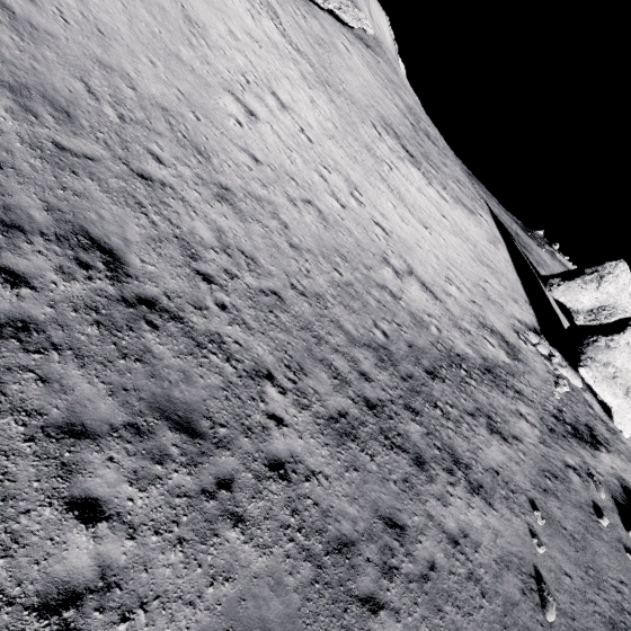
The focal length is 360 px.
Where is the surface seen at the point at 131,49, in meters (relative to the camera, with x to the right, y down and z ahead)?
(-6.15, -8.89, 11.72)

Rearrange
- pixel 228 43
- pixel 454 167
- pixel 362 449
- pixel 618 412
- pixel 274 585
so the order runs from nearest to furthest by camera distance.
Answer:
pixel 274 585
pixel 362 449
pixel 228 43
pixel 618 412
pixel 454 167

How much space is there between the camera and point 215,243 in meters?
10.4

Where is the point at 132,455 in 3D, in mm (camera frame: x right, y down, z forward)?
(-3073, 2347, 6022)

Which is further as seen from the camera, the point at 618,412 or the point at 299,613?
the point at 618,412

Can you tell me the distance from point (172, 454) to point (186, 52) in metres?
15.1

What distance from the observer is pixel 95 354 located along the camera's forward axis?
21.3ft

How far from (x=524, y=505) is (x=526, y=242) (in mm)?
59187

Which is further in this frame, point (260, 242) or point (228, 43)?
point (228, 43)

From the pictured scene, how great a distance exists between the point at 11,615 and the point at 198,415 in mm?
3613

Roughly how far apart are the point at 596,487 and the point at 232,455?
18.2 m

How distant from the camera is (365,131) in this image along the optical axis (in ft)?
76.5

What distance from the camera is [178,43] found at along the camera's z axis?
1374 cm

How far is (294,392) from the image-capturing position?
9445 millimetres

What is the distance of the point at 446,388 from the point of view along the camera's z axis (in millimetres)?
14508

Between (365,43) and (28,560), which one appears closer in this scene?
(28,560)

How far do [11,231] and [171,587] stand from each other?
264 inches

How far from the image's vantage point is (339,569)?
7.55 m

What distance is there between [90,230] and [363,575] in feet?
31.1

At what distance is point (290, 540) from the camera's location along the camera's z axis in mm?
7199

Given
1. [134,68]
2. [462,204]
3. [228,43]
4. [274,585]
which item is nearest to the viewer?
[274,585]

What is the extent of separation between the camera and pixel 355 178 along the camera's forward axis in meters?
19.3

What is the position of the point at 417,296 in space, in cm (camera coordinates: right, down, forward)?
(486, -90, 1732)
